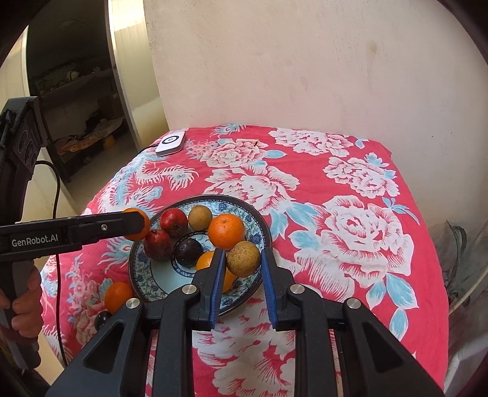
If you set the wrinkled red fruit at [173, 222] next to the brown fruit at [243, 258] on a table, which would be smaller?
the brown fruit
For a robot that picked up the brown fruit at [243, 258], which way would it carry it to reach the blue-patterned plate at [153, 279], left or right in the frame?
left
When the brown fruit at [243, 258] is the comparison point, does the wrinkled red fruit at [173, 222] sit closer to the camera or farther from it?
farther
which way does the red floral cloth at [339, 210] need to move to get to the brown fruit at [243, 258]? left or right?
left
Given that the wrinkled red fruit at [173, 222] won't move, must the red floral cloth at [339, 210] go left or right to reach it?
left
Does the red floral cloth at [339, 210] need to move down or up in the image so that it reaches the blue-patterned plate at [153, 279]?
down
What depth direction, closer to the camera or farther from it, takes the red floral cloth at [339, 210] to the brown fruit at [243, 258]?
closer
